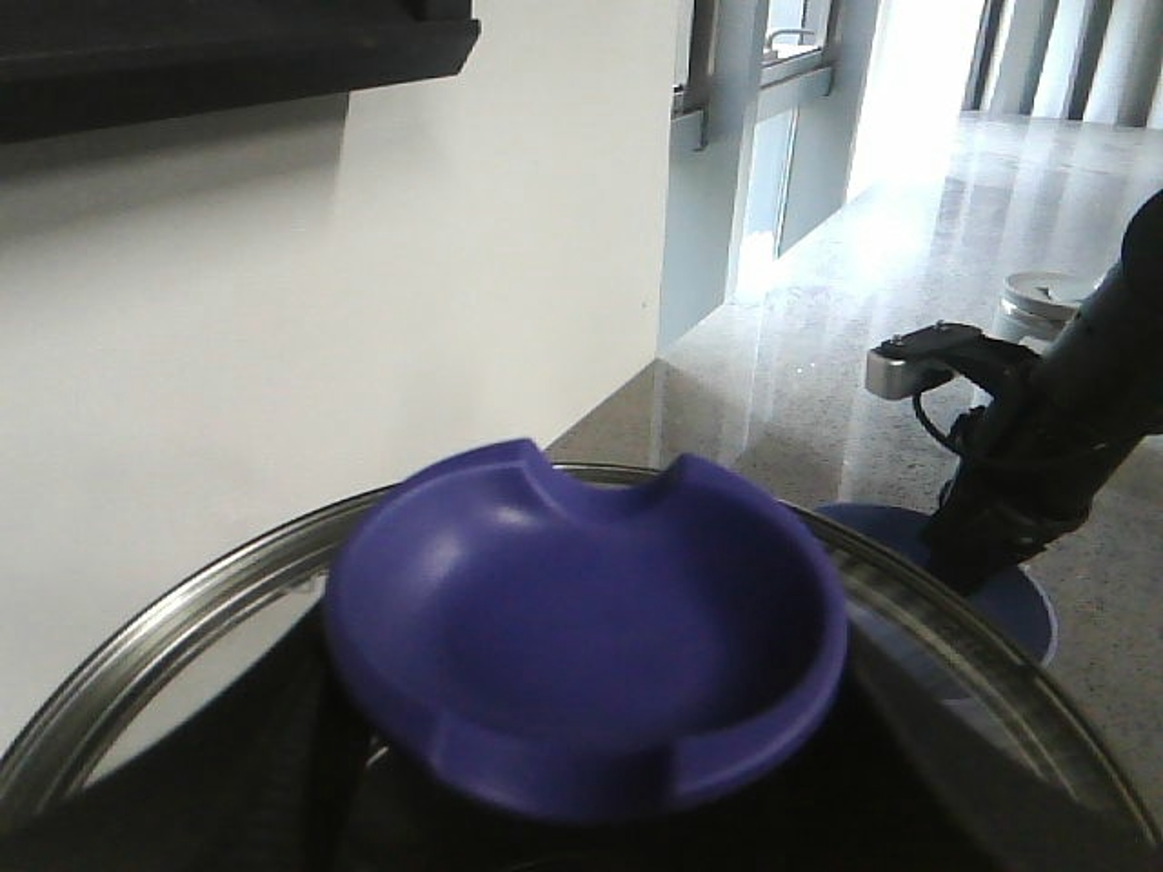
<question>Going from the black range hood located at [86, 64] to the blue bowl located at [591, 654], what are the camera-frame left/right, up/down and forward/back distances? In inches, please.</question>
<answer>5.6 right, 5.0 down, 5.8 back</answer>
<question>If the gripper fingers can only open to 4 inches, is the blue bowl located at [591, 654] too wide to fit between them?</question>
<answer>no</answer>
